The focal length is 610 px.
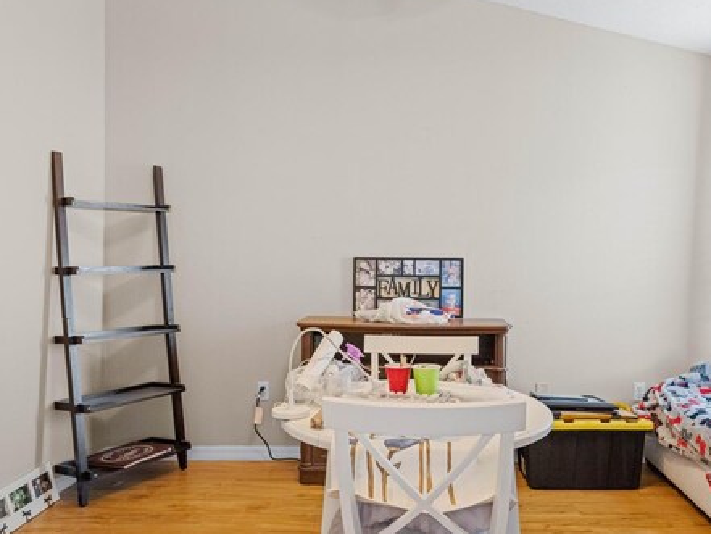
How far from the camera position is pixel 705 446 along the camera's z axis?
261 cm

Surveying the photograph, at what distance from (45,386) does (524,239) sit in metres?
2.71

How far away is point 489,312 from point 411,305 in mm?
542

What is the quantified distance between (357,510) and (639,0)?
3031mm

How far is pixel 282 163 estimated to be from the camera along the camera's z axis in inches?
146

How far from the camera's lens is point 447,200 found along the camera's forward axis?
3644mm

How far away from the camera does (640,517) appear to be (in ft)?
8.99

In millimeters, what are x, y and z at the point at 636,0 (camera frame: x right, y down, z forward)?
(1499, -1422, 3159)

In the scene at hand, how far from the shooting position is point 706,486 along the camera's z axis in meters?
2.64

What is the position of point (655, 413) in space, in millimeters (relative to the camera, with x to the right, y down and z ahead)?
(1636, 801, 3193)

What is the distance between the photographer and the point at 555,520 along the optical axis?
273 cm

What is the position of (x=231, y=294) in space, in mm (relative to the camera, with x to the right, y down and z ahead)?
(-739, 165, 3708)

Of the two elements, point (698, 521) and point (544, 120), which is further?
point (544, 120)

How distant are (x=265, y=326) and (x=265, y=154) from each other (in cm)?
104

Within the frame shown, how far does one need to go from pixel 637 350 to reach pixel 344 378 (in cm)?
232

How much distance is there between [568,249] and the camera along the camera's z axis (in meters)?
3.58

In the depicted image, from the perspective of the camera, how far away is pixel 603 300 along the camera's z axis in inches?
141

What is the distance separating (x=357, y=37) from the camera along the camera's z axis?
3682 mm

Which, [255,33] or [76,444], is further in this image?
[255,33]

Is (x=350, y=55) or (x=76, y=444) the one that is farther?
(x=350, y=55)

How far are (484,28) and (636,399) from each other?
7.94ft
